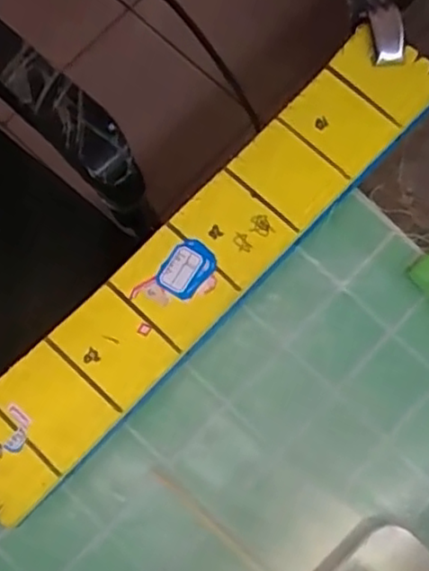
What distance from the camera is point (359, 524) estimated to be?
0.359m

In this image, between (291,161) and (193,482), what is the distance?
0.188 metres

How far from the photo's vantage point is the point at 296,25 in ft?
5.063

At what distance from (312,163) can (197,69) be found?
906 mm

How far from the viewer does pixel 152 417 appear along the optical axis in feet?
1.225

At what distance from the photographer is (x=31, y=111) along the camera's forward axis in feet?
1.536

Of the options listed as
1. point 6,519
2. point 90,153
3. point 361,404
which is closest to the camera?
point 6,519

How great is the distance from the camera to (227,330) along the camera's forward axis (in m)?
0.384

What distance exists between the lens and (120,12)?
127.9 cm

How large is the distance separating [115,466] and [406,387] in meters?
0.168

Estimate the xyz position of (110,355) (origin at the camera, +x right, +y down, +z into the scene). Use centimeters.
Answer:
(-5.6, 3.7, 35.9)

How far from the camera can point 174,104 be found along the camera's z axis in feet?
4.262

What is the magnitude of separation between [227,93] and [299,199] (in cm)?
87.7

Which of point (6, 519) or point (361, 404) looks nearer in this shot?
point (6, 519)

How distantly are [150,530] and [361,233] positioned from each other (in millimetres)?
207

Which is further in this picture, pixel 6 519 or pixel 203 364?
pixel 203 364

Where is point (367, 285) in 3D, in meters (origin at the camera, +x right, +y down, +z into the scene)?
(0.088, 0.001, 0.391)

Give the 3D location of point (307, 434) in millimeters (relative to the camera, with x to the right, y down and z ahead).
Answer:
(51, 82, 370)

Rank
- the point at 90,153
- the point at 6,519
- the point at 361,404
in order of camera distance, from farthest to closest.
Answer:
1. the point at 90,153
2. the point at 361,404
3. the point at 6,519

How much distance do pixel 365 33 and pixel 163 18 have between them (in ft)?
2.927

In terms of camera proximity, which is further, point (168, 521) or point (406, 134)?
point (406, 134)

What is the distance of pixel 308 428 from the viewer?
1.218 feet

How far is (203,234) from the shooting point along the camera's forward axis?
1.232 ft
